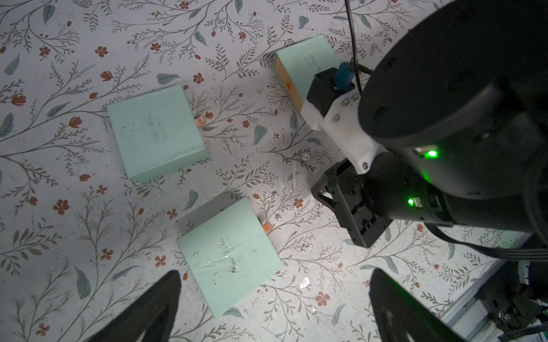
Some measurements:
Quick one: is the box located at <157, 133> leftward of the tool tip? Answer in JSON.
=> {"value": true}
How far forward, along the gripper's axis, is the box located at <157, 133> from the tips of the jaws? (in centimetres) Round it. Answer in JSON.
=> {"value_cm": 17}
